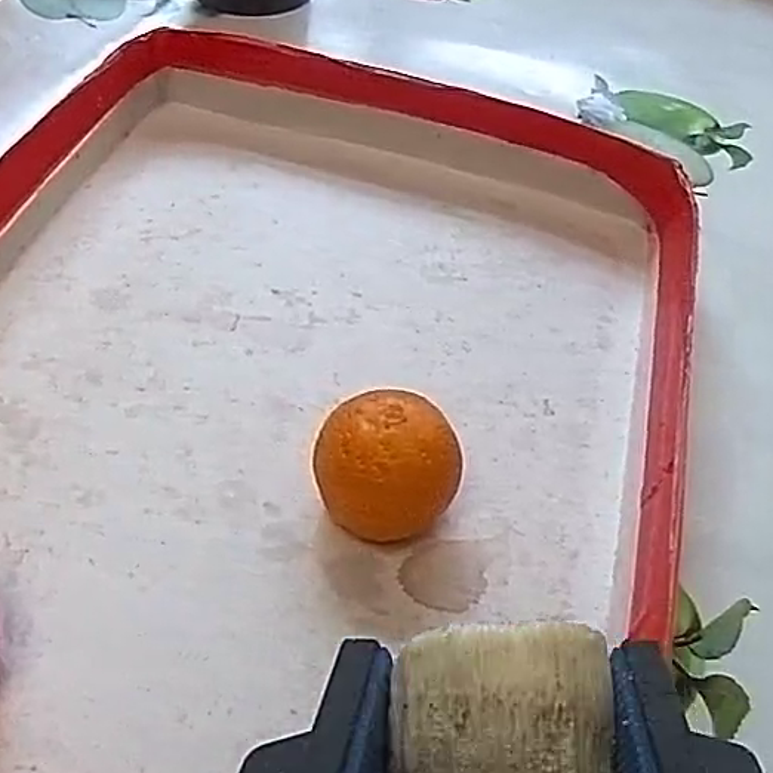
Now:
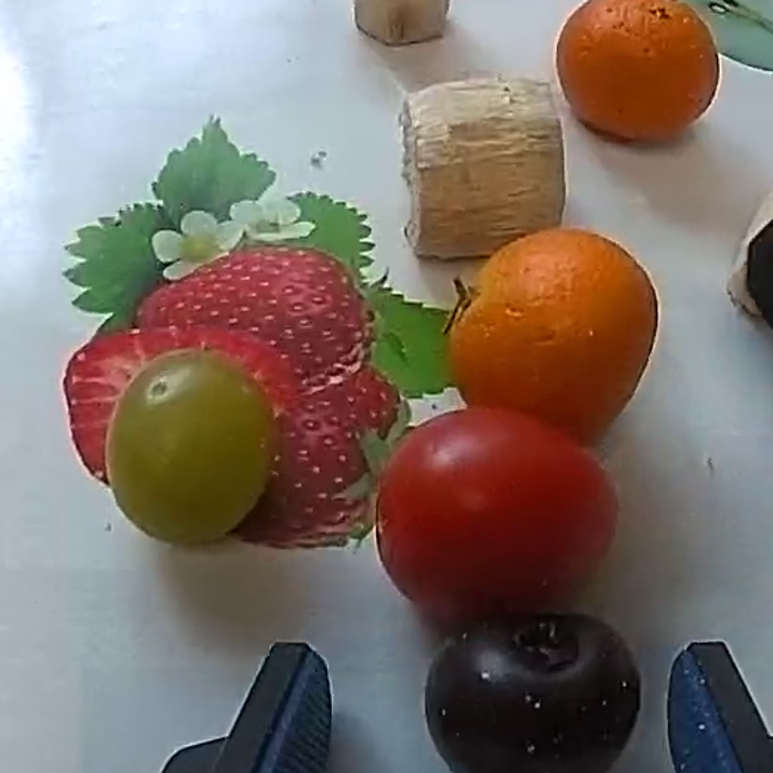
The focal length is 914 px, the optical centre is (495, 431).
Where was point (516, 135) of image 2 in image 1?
out of view
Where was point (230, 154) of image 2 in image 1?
out of view
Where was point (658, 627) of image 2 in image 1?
out of view
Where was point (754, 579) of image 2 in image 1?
out of view
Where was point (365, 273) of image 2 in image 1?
out of view
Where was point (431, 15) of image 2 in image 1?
out of view
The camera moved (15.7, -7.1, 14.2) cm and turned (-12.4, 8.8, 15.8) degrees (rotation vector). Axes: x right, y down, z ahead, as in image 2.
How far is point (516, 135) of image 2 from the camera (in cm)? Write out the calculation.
Same point in image 1: out of view, so can't triangulate
Depth ≈ 15.0 cm
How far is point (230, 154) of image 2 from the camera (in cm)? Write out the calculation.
Same point in image 1: out of view, so can't triangulate
Depth ≈ 17.6 cm
